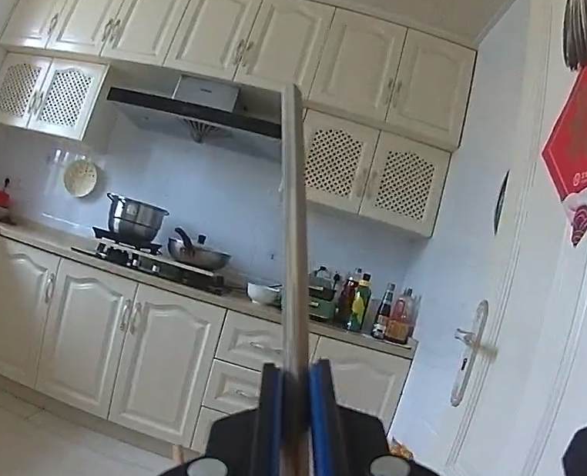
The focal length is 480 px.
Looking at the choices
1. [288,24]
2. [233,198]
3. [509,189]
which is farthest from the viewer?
[233,198]

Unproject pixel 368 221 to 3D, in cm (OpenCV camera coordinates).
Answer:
(36.5, -7.9, 228.7)

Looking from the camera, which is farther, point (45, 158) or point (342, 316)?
point (45, 158)

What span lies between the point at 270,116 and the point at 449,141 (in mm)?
906

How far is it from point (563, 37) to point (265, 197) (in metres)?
1.775

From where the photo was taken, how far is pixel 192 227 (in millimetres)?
2433

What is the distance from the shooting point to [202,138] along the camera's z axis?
2.384 meters

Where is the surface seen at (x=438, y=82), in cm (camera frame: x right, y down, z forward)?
(69.9, -75.4, 212.9)

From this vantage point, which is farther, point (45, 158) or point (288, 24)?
point (45, 158)

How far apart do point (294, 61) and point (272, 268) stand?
1.038m

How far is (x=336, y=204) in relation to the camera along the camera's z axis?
7.216 ft

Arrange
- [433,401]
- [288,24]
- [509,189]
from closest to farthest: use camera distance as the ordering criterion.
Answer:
1. [509,189]
2. [433,401]
3. [288,24]

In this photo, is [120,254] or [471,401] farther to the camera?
[120,254]

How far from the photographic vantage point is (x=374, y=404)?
1.887 meters

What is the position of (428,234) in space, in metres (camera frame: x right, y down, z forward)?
(0.639, -0.017, 2.182)

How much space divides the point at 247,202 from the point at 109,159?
82.5cm

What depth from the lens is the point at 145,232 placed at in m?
2.205

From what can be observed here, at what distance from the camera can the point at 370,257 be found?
7.725 feet

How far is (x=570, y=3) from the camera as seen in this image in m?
0.767

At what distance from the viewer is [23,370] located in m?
1.924

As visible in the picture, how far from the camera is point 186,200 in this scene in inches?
96.17

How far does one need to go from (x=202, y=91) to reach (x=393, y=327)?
1.413 metres

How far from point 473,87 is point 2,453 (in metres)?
2.574
